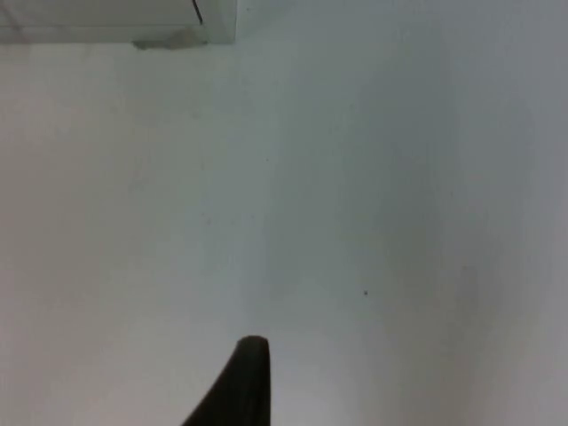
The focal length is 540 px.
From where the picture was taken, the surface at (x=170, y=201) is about 36.8 cm away.
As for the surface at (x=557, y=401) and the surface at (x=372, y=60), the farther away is the surface at (x=372, y=60).
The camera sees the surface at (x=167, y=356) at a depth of 34.5 cm.
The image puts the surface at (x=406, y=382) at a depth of 33.1 cm.
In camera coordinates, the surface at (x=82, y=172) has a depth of 37.7 cm.
